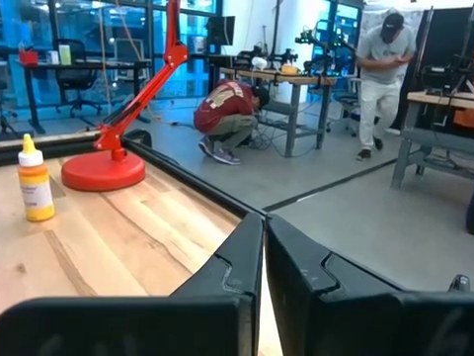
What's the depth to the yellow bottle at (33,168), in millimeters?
Around 425 millimeters.
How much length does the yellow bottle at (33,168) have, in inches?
Probably 4.7 inches.
